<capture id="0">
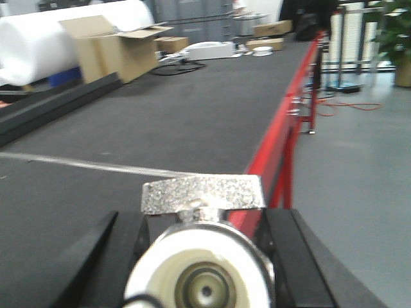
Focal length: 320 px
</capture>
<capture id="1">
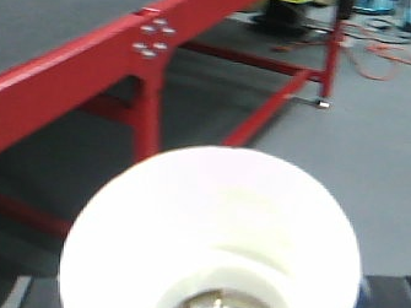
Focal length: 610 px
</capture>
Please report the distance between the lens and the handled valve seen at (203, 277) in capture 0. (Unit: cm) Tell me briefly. Maybe 9.2 cm.
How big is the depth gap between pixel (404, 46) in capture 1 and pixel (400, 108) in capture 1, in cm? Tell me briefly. 52.7 cm farther.
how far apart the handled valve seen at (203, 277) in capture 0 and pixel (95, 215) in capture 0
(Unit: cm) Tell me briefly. The distance is about 64.2 cm.
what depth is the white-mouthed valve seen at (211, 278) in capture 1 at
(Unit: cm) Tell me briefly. It's about 12.3 cm away.
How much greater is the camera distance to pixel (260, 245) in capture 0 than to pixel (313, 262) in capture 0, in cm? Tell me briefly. By about 2.5 cm.
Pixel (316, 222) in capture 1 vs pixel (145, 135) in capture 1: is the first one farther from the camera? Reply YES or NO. NO
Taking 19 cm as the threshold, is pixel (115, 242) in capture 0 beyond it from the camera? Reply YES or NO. NO
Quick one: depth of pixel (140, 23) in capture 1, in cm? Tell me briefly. I'd say 115.4 cm.
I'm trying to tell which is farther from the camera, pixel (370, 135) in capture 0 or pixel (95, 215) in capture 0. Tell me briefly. Pixel (370, 135) in capture 0 is more distant.
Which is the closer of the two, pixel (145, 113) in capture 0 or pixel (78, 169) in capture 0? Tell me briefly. Pixel (78, 169) in capture 0 is in front.
